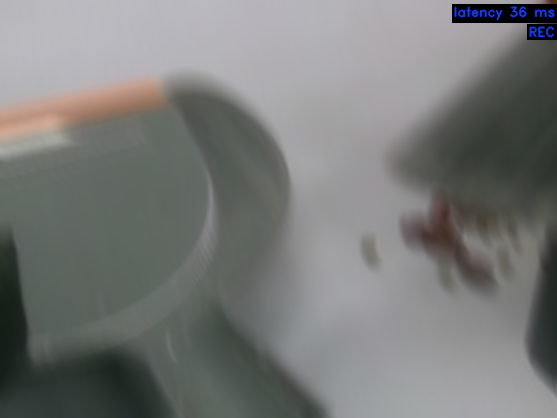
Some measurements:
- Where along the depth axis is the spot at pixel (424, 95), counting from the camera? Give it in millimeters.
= 335
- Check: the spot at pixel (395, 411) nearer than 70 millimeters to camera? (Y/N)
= N
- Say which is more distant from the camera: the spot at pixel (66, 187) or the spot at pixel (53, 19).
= spot at pixel (53, 19)
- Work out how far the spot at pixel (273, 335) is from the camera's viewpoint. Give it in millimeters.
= 182
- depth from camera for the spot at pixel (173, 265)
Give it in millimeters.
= 194
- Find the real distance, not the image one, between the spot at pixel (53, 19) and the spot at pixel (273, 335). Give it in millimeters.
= 246
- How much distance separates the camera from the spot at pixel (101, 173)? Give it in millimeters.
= 222
